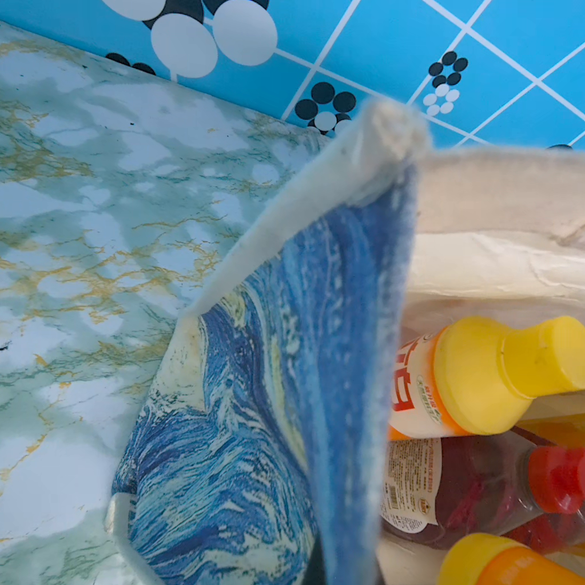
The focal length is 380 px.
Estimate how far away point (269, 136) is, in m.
0.401
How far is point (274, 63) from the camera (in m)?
0.365
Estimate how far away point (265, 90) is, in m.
0.386
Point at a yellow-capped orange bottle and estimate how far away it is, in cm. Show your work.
Pixel: (474, 370)
Opposite edges: (489, 319), (496, 433)
Apparent size = sqrt((496 - 489)**2 + (433 - 319)**2) = 114 px
True size ~ 5.2 cm
Depth = focal length * true size / apparent size = 380 * 5.2 / 114 = 17.3 cm
